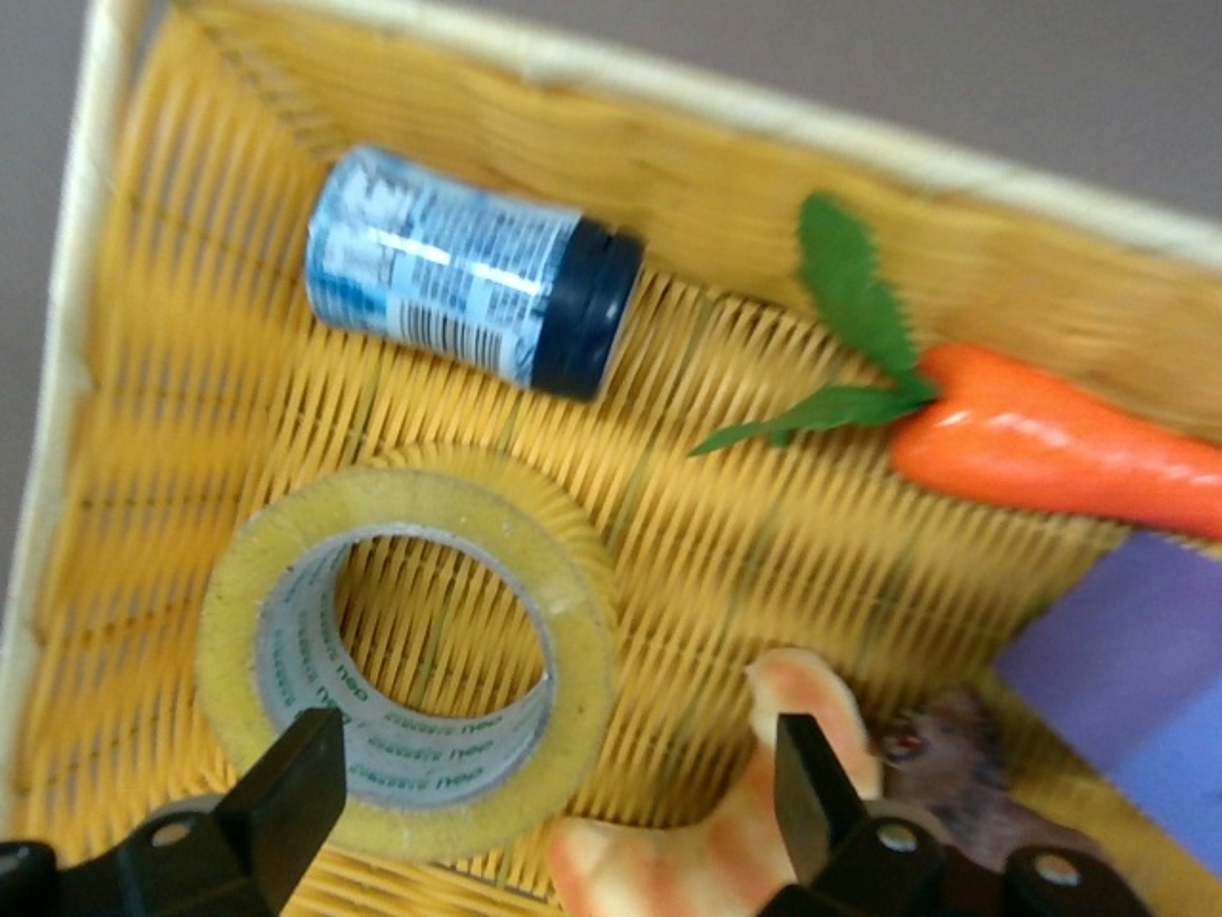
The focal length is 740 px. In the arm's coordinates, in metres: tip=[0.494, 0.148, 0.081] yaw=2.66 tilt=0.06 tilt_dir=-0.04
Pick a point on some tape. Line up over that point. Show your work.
Tape: pixel (583, 650)
Where the gripper would land: (579, 672)
Gap right in the picture ≈ 0.001 m
Gap up in the picture ≈ 0.006 m
Picture right, in the arm's axes = (cos(yaw), sin(yaw)) = (cos(2.66), sin(2.66)) = (-0.886, 0.463)
Picture up, in the arm's axes = (-sin(yaw), cos(yaw)) = (-0.463, -0.886)
Move = gap right · picture right + gap up · picture up = 0.001 · (-0.886, 0.463) + 0.006 · (-0.463, -0.886) = (-0.004, -0.005) m
New position = tip + move = (0.494, 0.148) + (-0.004, -0.005) = (0.490, 0.143) m
Length of the move = √((-0.004)² + (-0.005)²) = 0.006 m
Lined up to begin with (within 0.02 m)? 0.006 < 0.02, so yes
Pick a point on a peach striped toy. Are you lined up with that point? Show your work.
Peach striped toy: pixel (716, 851)
Where the gripper would land: (579, 672)
Gap right in the picture ≈ 0.038 m
Gap up in the picture ≈ -0.068 m
Picture right, in the arm's axes = (cos(yaw), sin(yaw)) = (cos(2.66), sin(2.66)) = (-0.886, 0.463)
Picture up, in the arm's axes = (-sin(yaw), cos(yaw)) = (-0.463, -0.886)
Move = gap right · picture right + gap up · picture up = 0.038 · (-0.886, 0.463) + (-0.068) · (-0.463, -0.886) = (-0.002, 0.078) m
New position = tip + move = (0.494, 0.148) + (-0.002, 0.078) = (0.492, 0.226) m
Length of the move = √((-0.002)² + 0.078²) = 0.078 m
Lined up (within 0.02 m)? 0.078 ≥ 0.02, so no
